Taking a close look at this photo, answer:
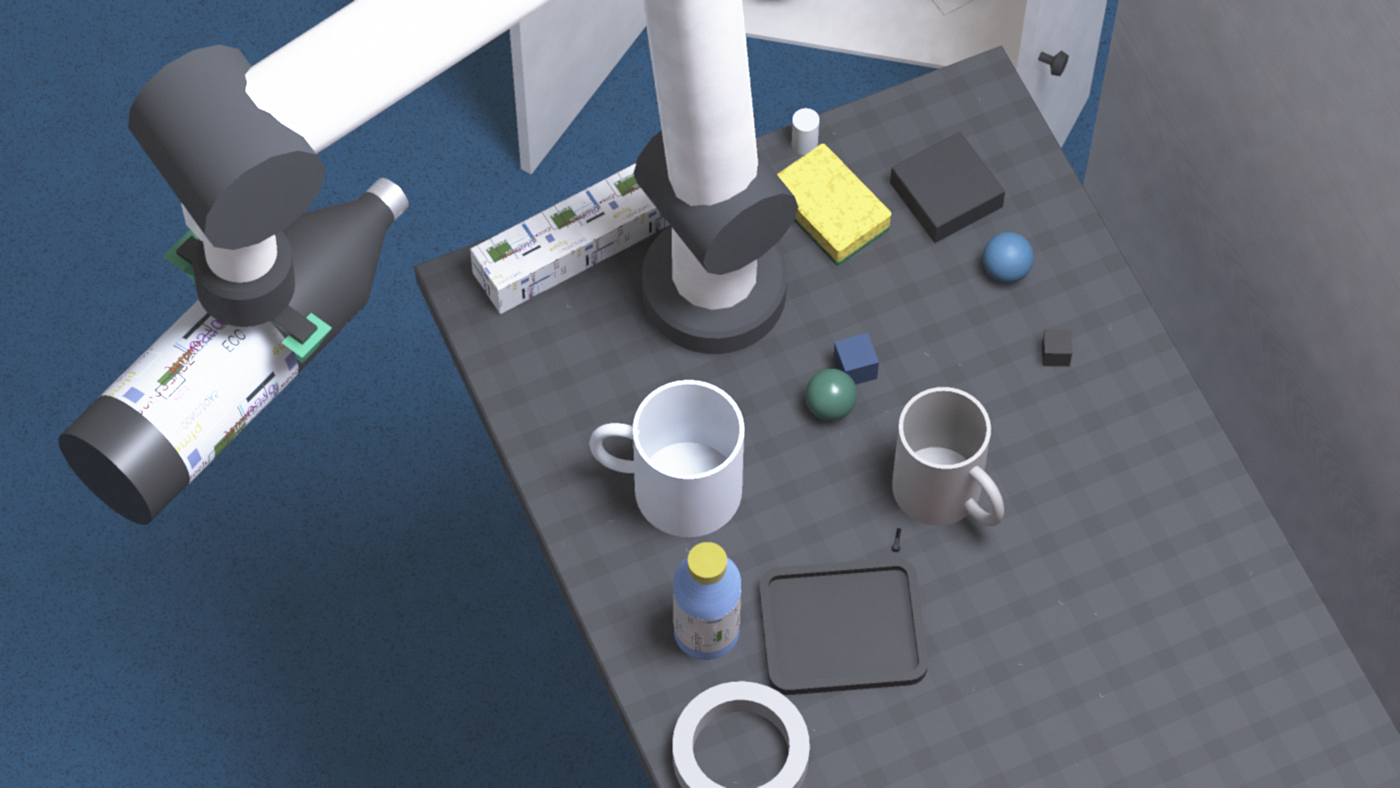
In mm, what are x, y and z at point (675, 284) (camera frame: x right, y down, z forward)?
(-20, -91, 2879)

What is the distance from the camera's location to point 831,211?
9.588ft

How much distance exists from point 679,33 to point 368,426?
1464 mm

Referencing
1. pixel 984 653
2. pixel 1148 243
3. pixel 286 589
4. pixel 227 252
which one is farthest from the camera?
pixel 286 589

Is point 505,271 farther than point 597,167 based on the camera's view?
No

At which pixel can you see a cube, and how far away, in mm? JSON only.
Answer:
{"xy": [1057, 347], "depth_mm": 2867}

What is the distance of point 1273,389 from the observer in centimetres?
307.2

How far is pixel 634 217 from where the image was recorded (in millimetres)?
2903

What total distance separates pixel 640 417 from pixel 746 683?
8.91 inches

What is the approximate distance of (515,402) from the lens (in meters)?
2.87

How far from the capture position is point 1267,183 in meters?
2.91

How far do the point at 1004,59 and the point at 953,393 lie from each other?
15.82 inches

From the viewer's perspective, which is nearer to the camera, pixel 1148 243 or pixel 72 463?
pixel 72 463

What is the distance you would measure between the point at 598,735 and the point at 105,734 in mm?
527

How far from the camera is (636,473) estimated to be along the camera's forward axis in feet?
9.11

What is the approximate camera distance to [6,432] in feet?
12.71

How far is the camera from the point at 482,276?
114.10 inches

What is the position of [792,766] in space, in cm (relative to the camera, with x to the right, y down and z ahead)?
(7.2, 28.9, 269.1)
